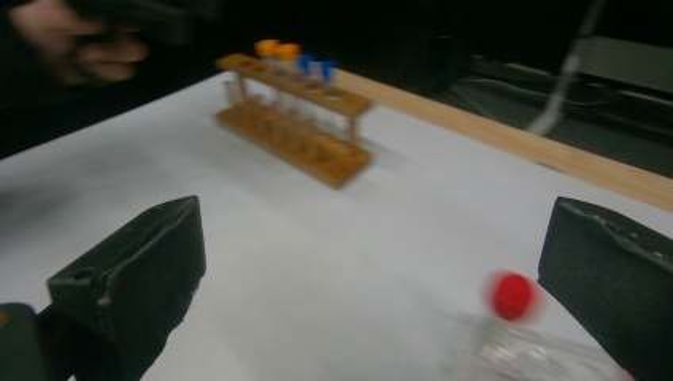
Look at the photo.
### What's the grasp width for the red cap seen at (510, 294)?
2.1 cm

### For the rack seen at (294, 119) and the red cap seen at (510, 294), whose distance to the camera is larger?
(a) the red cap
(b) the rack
(b)

